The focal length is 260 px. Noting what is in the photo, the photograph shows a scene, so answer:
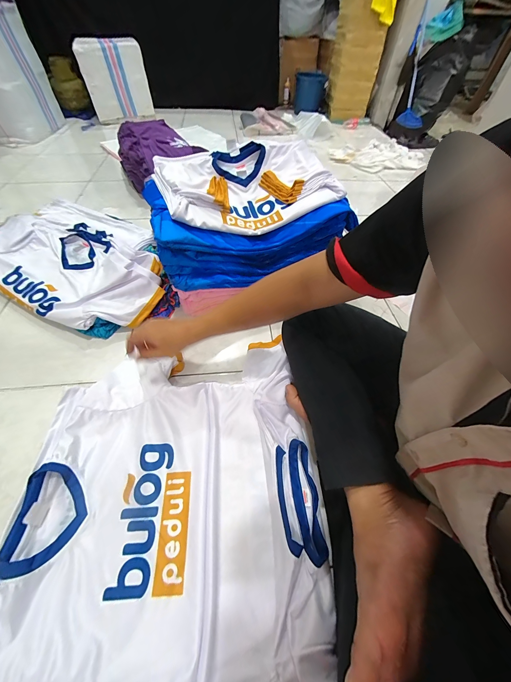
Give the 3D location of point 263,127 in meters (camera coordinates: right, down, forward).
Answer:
(0.067, -1.712, 2.054)

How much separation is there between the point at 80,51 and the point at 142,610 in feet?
9.59

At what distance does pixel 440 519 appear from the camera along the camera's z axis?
0.35m

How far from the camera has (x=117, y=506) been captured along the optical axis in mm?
481

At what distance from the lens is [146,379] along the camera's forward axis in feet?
1.99

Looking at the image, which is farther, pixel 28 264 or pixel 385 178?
pixel 385 178

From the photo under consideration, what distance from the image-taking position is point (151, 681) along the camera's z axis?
348 mm

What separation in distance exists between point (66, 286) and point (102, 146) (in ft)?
5.16

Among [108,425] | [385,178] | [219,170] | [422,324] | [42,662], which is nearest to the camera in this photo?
[422,324]

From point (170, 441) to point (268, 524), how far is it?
251mm

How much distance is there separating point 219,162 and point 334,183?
13.54 inches

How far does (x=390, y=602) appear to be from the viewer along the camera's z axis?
0.971 feet

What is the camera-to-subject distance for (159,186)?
26.68 inches

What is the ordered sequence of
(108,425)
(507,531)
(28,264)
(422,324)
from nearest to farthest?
(507,531) < (422,324) < (108,425) < (28,264)

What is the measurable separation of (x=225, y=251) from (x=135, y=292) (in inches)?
11.38

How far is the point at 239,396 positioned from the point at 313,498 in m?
0.26

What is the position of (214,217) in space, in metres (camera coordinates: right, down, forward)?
(-0.103, -0.309, 0.640)

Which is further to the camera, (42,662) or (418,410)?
(42,662)

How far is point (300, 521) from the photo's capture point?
463 mm

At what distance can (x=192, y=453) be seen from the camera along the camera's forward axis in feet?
1.77

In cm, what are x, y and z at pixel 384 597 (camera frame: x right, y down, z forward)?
(15.1, 29.9, 29.9)

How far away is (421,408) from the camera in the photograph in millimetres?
314
